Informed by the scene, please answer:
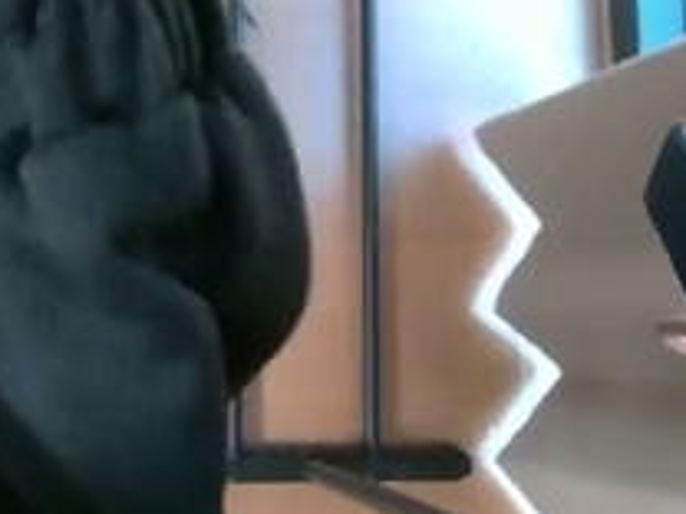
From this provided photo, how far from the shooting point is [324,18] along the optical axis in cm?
122.8

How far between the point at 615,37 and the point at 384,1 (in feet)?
0.96

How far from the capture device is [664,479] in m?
1.01

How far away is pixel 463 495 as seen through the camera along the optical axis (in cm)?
125.9

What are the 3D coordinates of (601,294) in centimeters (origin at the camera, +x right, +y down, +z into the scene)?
(25.4, 3.7, 111.8)

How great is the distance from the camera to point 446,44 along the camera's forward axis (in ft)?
4.17

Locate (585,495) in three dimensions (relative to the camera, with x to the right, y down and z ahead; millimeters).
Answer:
(240, 242, 1136)

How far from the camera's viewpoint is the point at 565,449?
1173 mm

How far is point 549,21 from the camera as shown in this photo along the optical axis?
1314 mm

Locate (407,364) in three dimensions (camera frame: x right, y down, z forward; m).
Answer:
(0.068, 0.122, 1.249)

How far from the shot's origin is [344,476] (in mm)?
1130

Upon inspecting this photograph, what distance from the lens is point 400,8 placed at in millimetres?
1254

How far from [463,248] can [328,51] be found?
0.28 metres

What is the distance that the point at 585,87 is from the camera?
104.6cm

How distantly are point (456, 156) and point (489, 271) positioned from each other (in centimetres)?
14.0
